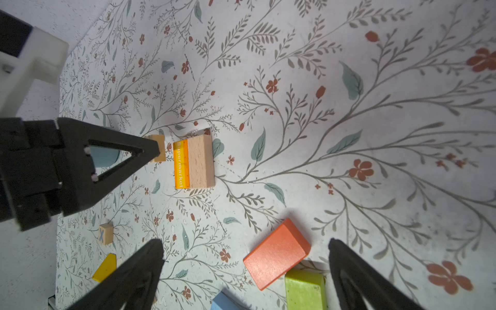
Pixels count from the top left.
Toward the red-orange block at (283, 250), the green block at (305, 286) needs a camera-frame move of 1.6 cm left, 2.3 cm up and 1.0 cm forward.
Pushing the green block at (305, 286) to the plain natural wood block at (106, 230) moves it, in depth from the camera, farther
Since the plain natural wood block at (106, 230) won't move, the green block at (305, 286) must go to the left in the image to meet it.
